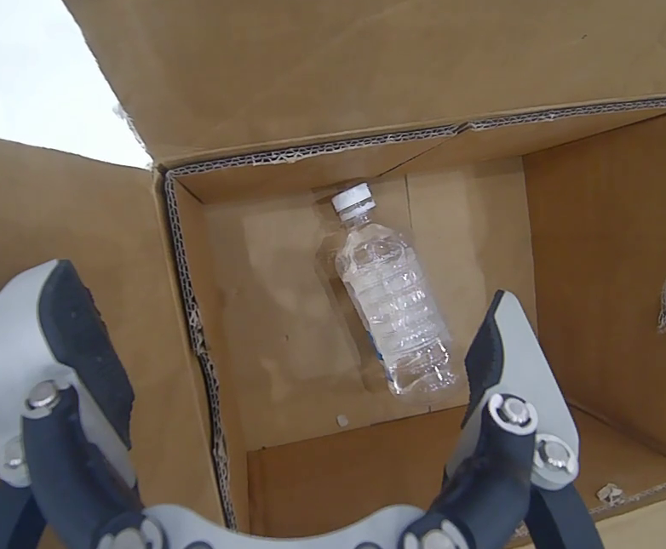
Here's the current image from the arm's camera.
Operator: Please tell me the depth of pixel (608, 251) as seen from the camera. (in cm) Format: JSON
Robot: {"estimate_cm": 31.5}
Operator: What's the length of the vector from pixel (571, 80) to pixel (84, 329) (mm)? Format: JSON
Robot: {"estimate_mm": 217}
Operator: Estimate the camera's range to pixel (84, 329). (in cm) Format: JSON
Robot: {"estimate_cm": 9.5}
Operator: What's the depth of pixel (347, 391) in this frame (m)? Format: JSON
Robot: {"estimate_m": 0.365}
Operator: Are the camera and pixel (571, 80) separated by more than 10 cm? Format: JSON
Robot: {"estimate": true}
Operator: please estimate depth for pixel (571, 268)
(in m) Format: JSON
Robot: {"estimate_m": 0.353}
